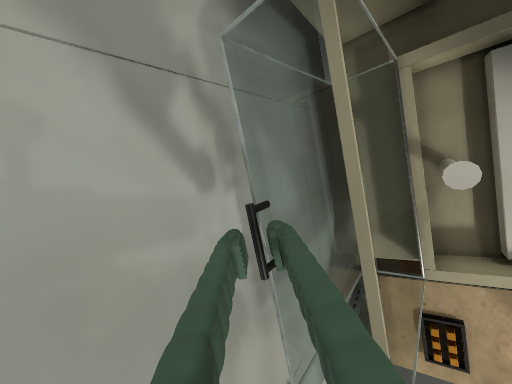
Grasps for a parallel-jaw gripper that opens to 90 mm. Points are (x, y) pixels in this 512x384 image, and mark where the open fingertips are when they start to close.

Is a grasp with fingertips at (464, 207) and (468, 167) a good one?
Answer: No

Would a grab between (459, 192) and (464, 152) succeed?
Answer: Yes

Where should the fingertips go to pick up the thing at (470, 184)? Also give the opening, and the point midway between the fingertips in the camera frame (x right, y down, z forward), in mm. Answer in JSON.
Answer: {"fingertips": [[439, 186], [479, 158]], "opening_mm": 68, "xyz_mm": [351, -33, 376]}

